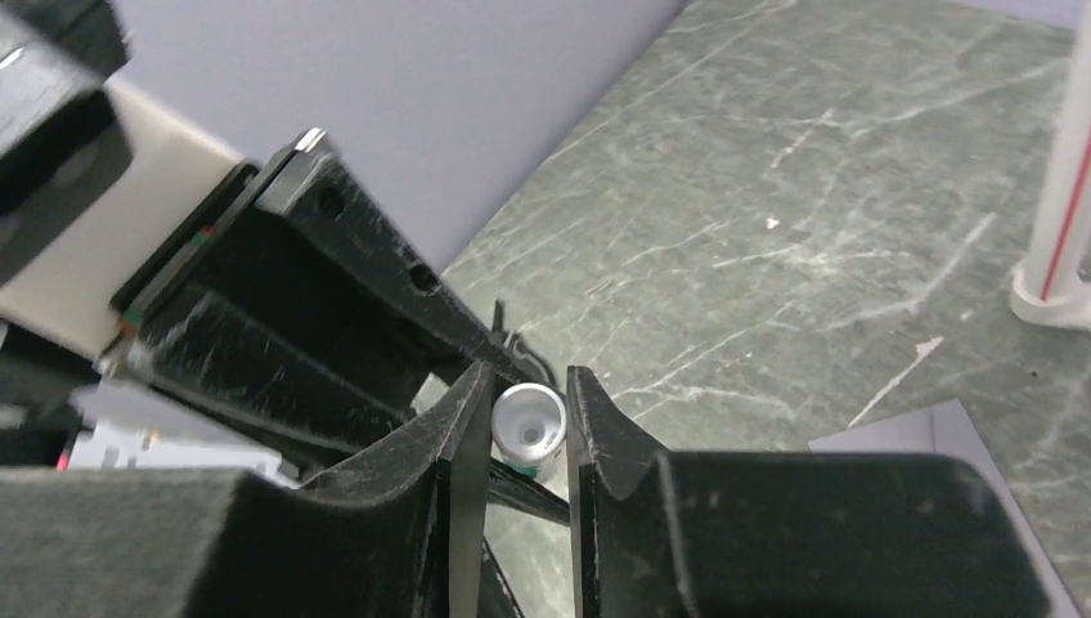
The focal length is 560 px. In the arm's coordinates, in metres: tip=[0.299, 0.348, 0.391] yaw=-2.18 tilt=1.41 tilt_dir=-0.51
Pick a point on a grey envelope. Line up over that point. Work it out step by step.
Grey envelope: pixel (933, 430)
Where the gripper would land: (534, 376)
Error right in the image ≈ 0.095 m
Error up in the image ≈ 0.065 m (measured in the arm's xy plane; from this camera angle, the point appears below the landing spot)
Image right, in the arm's axes = (cos(yaw), sin(yaw)) = (cos(-2.18), sin(-2.18)) = (-0.572, -0.820)
Image up, in the arm's axes = (-sin(yaw), cos(yaw)) = (0.820, -0.572)
Move = error right × image right + error up × image up = 0.095 × (-0.572, -0.820) + 0.065 × (0.820, -0.572) = (-0.001, -0.115) m
Target = tip + move = (0.299, 0.348) + (-0.001, -0.115) = (0.298, 0.233) m
Length of the move = √((-0.001)² + (-0.115)²) = 0.115 m
Lined up already (within 0.02 m)? 0.115 ≥ 0.02, so no
